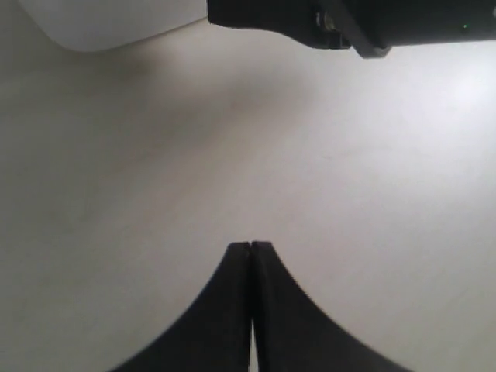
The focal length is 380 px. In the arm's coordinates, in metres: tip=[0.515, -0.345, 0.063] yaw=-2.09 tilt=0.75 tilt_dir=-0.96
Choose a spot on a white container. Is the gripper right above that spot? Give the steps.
White container: at (80, 25)
Spot straight below the gripper: (189, 277)
Gap right in the picture ≈ -0.065 m
Gap up in the picture ≈ 0.126 m
Picture right, in the arm's axes = (cos(yaw), sin(yaw)) = (cos(-2.09), sin(-2.09)) = (-0.496, -0.868)
Picture up, in the arm's axes = (-sin(yaw), cos(yaw)) = (0.868, -0.496)
Move = gap right · picture right + gap up · picture up = -0.065 · (-0.496, -0.868) + 0.126 · (0.868, -0.496) = (0.142, -0.006) m
New position = tip + move = (0.515, -0.345) + (0.142, -0.006) = (0.657, -0.351) m
Distance to move = √(0.142² + (-0.006)²) = 0.142 m
Lined up (within 0.02 m)? 0.142 ≥ 0.02, so no
